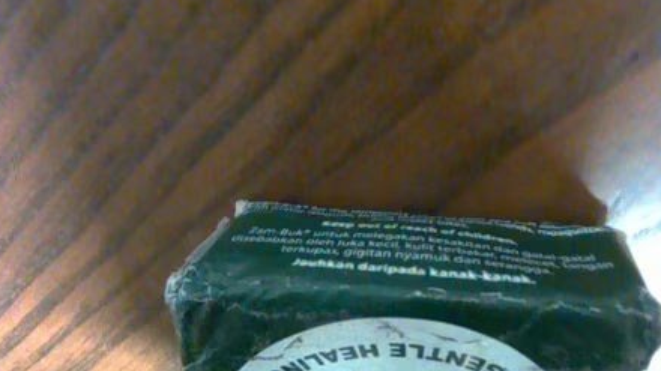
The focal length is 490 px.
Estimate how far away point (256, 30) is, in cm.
7.0
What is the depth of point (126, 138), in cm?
8.0
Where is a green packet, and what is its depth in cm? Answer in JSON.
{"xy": [416, 347], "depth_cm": 6.4}
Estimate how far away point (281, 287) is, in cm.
6.2
